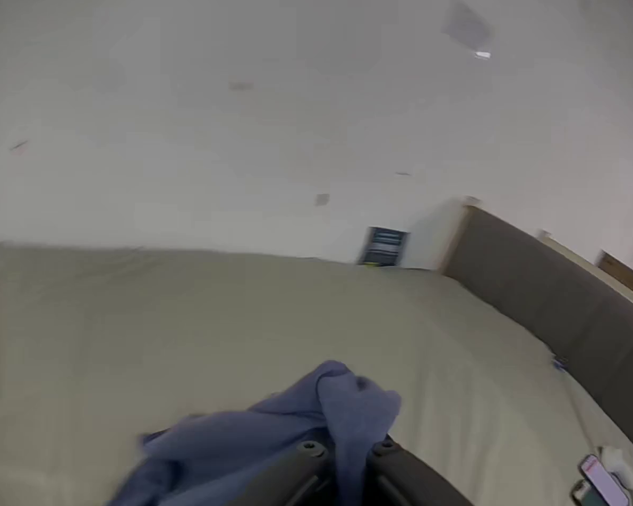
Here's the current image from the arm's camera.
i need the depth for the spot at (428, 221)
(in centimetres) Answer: Approx. 116.8 centimetres
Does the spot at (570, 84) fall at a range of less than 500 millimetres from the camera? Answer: No
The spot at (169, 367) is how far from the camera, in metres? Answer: Approx. 0.417 metres
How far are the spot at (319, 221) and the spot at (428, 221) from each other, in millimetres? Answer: Approx. 467 millimetres
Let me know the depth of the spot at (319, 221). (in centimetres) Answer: Approx. 101.4 centimetres
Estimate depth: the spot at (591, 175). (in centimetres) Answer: Approx. 137.1 centimetres
